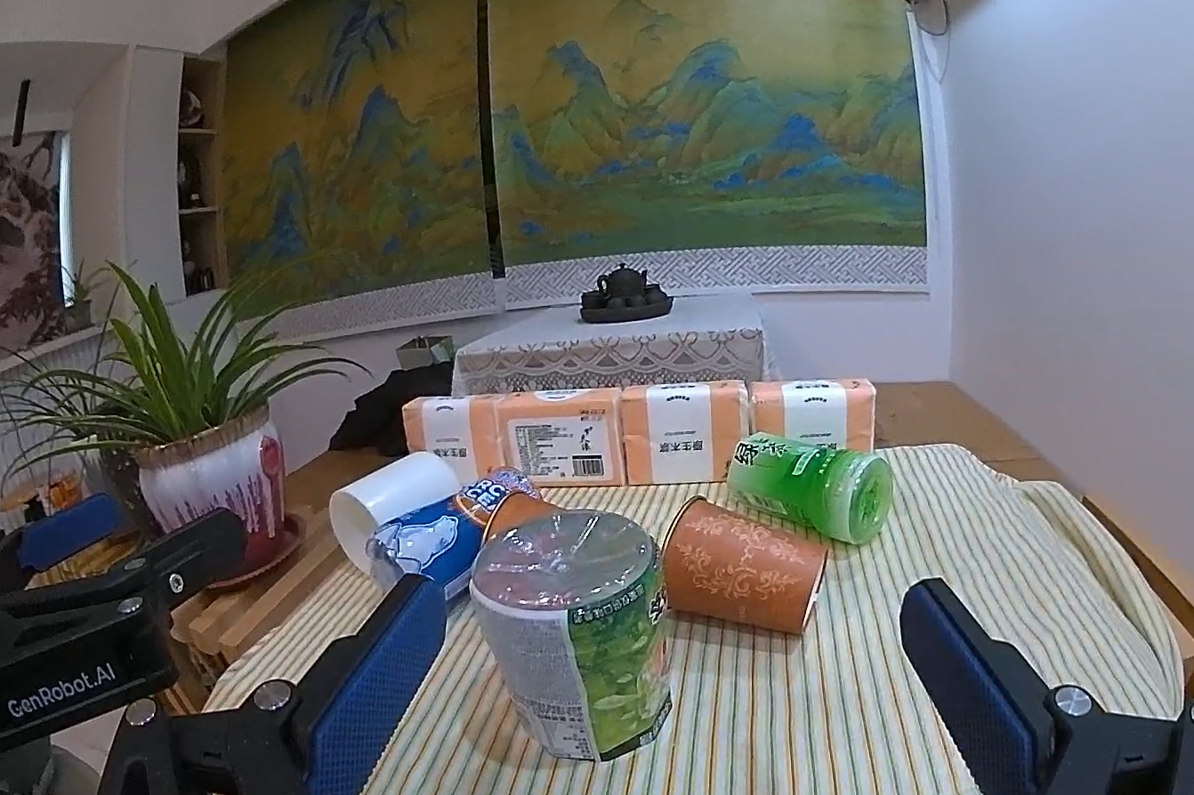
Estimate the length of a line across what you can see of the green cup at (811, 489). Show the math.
Real size ≈ 13.3 cm
Edge pixels: (727, 475), (894, 503)
Size in the image = sqrt((894 - 727)^2 + (503 - 475)^2) = 169 px
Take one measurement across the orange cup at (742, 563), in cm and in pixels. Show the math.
Real size ≈ 5.9 cm
Edge pixels: (723, 620), (757, 521)
Size in the image = sqrt((757 - 723)^2 + (620 - 521)^2) = 105 px
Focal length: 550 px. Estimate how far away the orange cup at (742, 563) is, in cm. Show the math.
Distance = focal length * real size / size in the image = 550 * 5.9 / 105 = 30.9 cm
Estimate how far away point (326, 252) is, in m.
1.83
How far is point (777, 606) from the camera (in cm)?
27.8
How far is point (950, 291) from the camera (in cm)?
169.6
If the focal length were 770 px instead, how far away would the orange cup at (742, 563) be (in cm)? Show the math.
Distance = focal length * real size / size in the image = 770 * 5.9 / 105 = 43.3 cm
